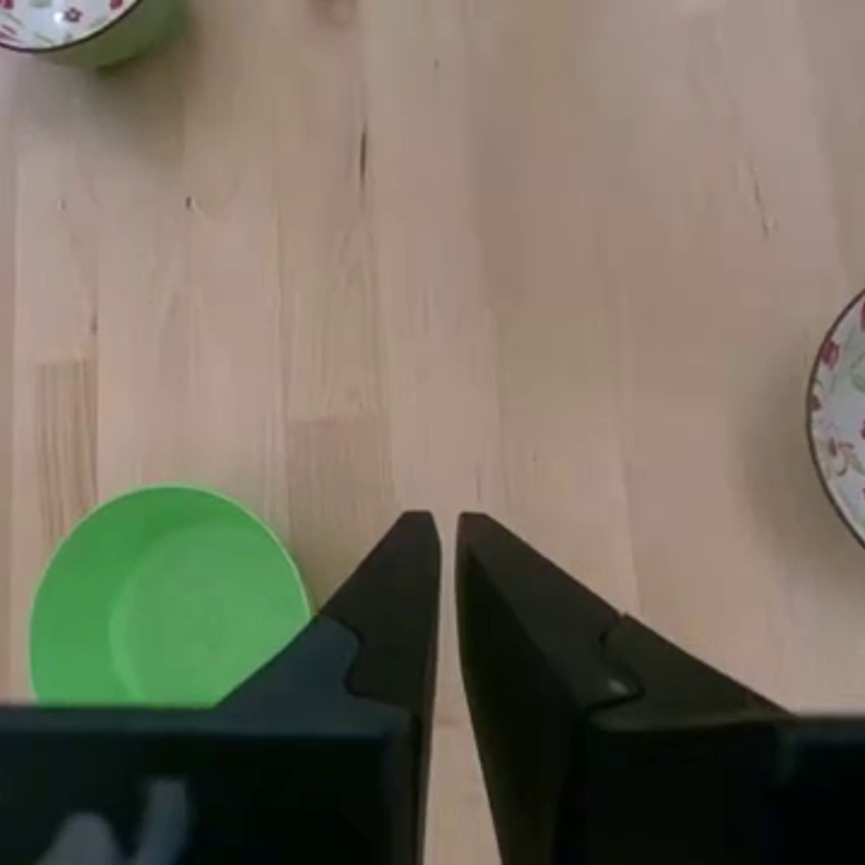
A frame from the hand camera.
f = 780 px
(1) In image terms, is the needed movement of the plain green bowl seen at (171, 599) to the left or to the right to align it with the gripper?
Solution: right
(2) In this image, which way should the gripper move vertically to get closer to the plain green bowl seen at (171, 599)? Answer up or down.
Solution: down
